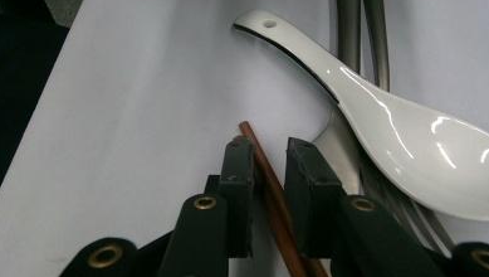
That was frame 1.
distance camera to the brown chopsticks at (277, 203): 9.1 cm
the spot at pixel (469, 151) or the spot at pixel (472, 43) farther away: the spot at pixel (472, 43)
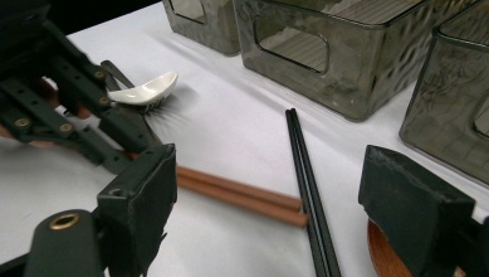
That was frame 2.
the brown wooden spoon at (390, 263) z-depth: 12.6 cm
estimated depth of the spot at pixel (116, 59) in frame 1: 12.6 cm
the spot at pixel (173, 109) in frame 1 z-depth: 11.9 cm
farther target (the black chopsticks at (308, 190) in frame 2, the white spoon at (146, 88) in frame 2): the white spoon
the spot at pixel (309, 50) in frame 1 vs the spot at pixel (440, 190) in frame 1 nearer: the spot at pixel (440, 190) in frame 1
